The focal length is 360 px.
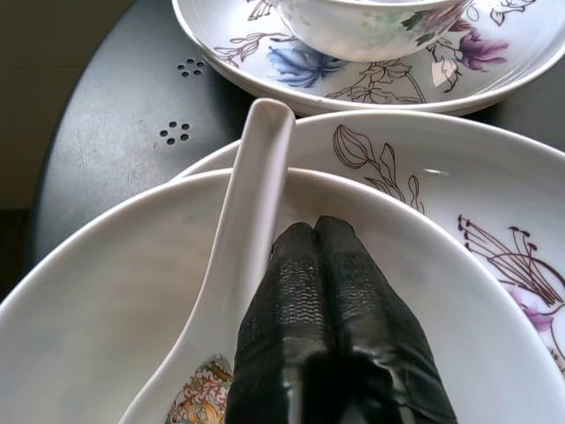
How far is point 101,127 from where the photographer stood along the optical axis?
0.190m

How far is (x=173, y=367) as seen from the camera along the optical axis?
10.1cm

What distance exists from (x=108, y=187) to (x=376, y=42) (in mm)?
144

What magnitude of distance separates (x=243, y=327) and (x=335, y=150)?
9.1cm

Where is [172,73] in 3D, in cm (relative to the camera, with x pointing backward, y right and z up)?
(-20.8, -6.4, 7.8)

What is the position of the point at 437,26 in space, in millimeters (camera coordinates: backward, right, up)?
(-162, 71, 83)

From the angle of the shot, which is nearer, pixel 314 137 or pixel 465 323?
pixel 465 323

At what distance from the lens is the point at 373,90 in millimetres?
187

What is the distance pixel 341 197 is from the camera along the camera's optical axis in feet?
0.373

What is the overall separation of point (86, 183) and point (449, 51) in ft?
0.665

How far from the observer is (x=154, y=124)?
0.621ft

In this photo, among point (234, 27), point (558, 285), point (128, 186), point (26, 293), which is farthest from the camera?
point (234, 27)

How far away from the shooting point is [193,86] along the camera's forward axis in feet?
0.662

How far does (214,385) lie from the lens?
0.096 m

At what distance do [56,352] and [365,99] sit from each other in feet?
0.546

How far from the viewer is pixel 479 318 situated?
9.2 cm

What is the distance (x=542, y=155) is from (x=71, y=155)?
0.208 meters

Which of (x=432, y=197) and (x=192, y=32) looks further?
(x=192, y=32)

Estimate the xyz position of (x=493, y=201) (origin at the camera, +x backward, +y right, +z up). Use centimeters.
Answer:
(-13.6, 8.1, 0.2)

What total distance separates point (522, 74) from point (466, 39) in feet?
0.188

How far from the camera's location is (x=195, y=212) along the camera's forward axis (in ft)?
0.370

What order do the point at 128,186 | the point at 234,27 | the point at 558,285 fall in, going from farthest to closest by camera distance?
the point at 234,27, the point at 128,186, the point at 558,285

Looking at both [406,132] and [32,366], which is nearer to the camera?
[32,366]
